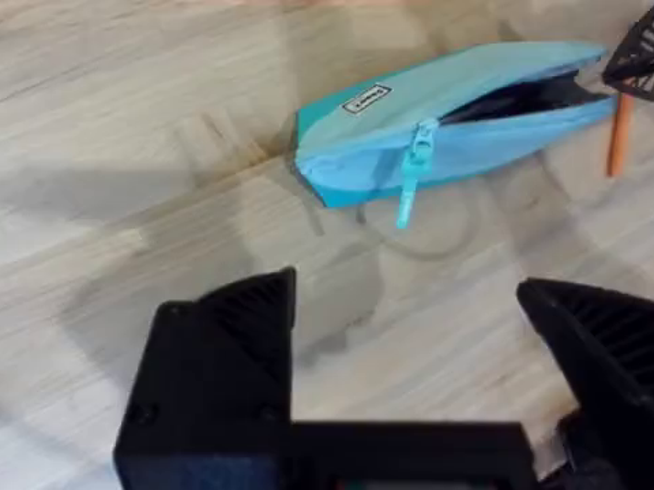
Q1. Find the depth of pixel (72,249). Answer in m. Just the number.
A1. 0.31

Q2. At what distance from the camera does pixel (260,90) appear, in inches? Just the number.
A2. 14

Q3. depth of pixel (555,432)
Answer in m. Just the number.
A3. 0.47

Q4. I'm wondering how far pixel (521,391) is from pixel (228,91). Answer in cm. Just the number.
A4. 36

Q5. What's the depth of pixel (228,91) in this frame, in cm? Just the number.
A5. 34

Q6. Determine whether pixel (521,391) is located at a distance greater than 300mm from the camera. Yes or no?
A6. yes

